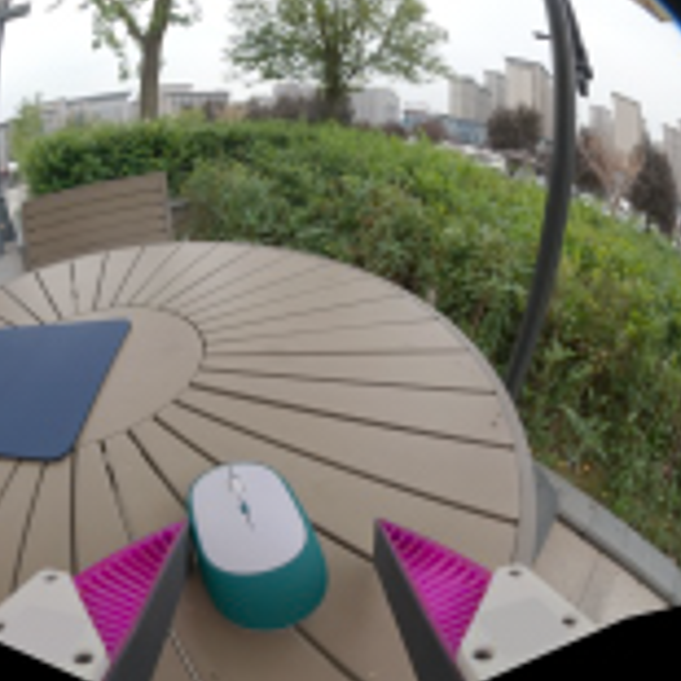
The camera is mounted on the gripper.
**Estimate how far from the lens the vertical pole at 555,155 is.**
0.578 m.

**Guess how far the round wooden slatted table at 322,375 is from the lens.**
0.329 m.

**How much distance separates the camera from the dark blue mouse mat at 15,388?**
0.252 m.

